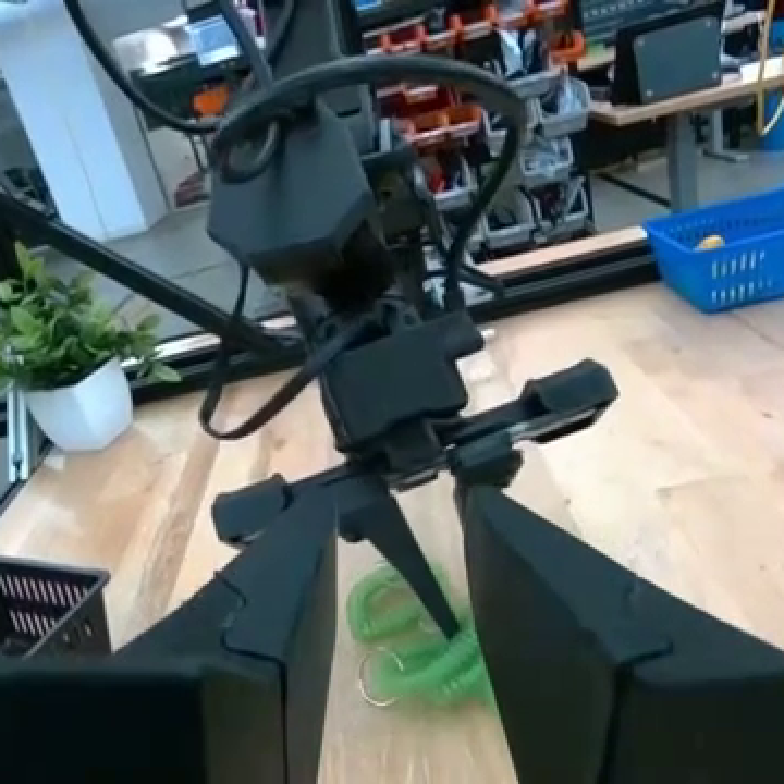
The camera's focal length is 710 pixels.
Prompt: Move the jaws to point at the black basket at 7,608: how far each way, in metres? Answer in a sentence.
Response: Move 0.196 m to the left and 0.201 m down to align with the black basket at 7,608.

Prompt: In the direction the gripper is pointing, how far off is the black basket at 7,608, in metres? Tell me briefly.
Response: Around 0.239 m forward.

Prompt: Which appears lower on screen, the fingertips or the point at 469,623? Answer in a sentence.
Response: The point at 469,623 is lower in the picture.

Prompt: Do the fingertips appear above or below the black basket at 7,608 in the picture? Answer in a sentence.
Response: In the picture, the fingertips are above the black basket at 7,608.

